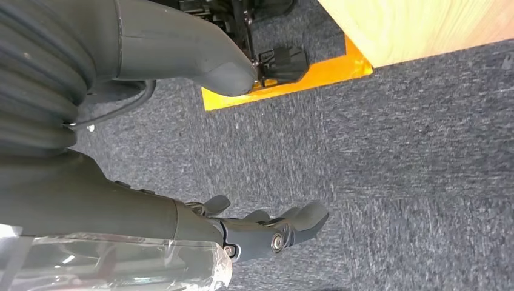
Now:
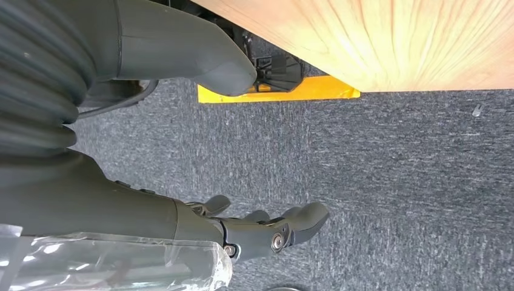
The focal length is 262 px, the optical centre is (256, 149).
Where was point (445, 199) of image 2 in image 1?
[488, 166]
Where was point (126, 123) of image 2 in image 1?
[136, 144]
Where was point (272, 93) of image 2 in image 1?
[279, 86]
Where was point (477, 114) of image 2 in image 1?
[507, 66]
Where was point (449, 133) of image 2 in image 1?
[479, 93]
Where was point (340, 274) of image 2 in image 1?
[383, 270]
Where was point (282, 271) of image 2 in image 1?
[317, 275]
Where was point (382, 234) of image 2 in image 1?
[422, 217]
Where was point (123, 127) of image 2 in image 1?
[133, 148]
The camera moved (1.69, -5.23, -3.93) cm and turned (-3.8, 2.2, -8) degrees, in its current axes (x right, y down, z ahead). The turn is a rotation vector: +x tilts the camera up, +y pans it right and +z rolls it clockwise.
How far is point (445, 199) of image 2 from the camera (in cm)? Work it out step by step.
In image 1: (488, 166)
Lens distortion: small
Without the rotation = (488, 166) rotated by (3.8, -2.2, 8) degrees = (466, 179)
Shift in x = 466 - 445 = 21 px
Pixels from centre = 466 - 256 = 210 px
Depth = (focal length · move right - pixels from centre · move ahead) / shift = (262 · 1.69 - 210 · (-3.93)) / 21 = (442.78 - (-825.3)) / 21 = 1268.08 / 21 = 60.4 cm
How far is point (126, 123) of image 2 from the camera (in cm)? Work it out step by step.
In image 1: (136, 144)
Lens distortion: small
Without the rotation = (136, 144) rotated by (3.8, -2.2, 8) degrees = (126, 109)
Shift in y = 109 - 123 = -14 px
Pixels from centre = 109 - 149 = -40 px
Depth = (focal length · move down - pixels from centre · move ahead) / shift = (262 · (-5.23) - (-40) · (-3.93)) / (-14) = (-1370.26 - 157.2) / (-14) = -1527.46 / (-14) = 109.1 cm
